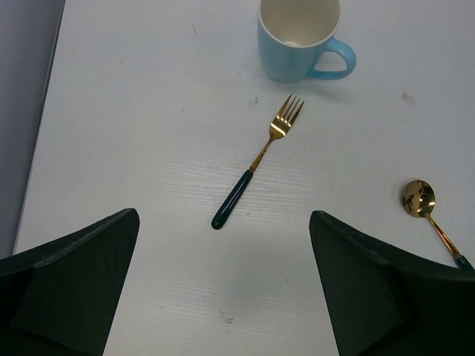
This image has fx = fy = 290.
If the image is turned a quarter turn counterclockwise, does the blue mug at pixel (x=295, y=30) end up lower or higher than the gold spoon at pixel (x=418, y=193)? Lower
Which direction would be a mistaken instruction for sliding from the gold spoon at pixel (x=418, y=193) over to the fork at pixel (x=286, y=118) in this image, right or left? Right
